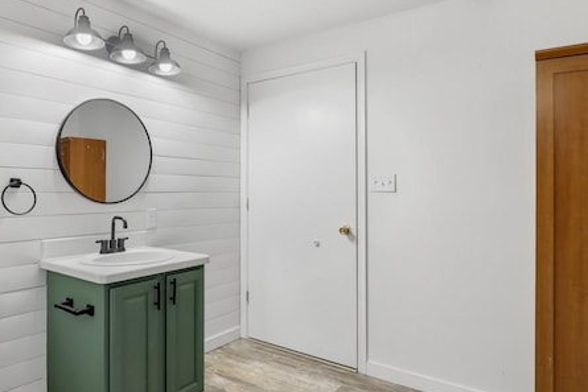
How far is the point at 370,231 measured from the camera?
2877 mm

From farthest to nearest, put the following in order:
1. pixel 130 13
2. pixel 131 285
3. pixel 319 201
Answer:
pixel 319 201 → pixel 130 13 → pixel 131 285

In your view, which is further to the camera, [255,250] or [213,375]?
[255,250]

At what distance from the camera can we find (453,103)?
2.61m

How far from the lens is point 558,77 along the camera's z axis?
191 centimetres

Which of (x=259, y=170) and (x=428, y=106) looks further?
(x=259, y=170)

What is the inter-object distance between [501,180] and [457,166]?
0.25 metres

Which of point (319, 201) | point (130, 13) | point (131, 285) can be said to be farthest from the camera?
point (319, 201)

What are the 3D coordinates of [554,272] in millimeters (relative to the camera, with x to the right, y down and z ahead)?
(1146, 345, 1911)

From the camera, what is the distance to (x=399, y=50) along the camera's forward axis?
2.81 m

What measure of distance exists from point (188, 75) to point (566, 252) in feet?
8.31

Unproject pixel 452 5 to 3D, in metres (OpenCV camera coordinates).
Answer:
(0.95, -1.16, 2.63)

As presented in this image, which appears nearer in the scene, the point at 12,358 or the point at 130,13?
the point at 12,358

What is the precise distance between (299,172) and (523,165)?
4.76 feet

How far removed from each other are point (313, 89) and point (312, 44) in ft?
1.13

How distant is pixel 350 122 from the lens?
2954 millimetres

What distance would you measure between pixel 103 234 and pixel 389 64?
217cm

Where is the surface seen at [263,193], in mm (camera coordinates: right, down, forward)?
(-261, -19, 3339)

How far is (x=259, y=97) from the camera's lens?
11.1ft

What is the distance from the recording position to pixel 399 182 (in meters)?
2.78

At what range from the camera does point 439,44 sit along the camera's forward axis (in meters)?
2.67

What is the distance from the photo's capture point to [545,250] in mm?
1927

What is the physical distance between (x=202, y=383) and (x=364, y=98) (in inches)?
84.5
